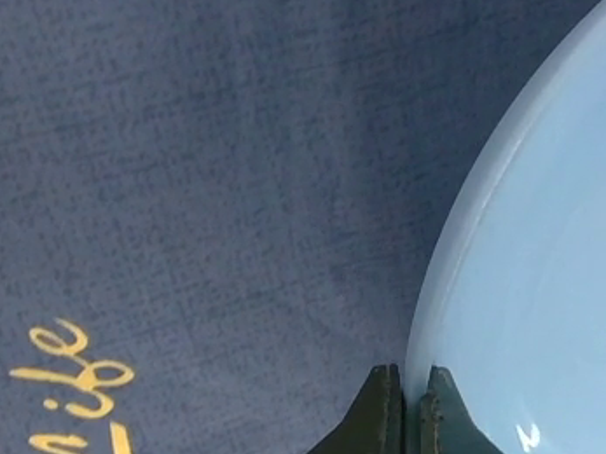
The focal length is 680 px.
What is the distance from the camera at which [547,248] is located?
146 millimetres

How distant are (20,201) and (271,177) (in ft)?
0.22

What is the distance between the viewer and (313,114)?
208 mm

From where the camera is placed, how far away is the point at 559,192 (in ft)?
0.46

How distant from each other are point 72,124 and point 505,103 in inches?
5.08

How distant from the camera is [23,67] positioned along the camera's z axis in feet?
0.62

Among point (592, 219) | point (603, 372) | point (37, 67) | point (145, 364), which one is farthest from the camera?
point (145, 364)

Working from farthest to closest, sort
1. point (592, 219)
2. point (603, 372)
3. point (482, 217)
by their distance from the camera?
point (603, 372) > point (592, 219) > point (482, 217)

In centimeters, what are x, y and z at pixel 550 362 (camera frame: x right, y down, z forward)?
(6.2, 3.4, 16.1)

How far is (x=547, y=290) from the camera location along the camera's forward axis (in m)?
0.15

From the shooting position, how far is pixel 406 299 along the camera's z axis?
0.755 ft

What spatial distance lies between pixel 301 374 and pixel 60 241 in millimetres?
85

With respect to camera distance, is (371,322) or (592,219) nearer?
(592,219)

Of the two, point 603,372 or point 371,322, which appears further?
point 371,322

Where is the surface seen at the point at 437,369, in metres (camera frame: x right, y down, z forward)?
(0.027, 0.028, 0.132)

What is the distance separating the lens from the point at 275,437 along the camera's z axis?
0.23m

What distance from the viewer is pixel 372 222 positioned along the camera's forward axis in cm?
22.1

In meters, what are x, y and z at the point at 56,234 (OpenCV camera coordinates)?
(-0.068, 0.003, 0.202)

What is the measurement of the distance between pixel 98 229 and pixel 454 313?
0.372ft

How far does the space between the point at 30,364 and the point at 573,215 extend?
6.28 inches

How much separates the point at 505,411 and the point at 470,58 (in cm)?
11.1

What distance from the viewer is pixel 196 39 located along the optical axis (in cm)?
19.6

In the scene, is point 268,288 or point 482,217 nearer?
point 482,217
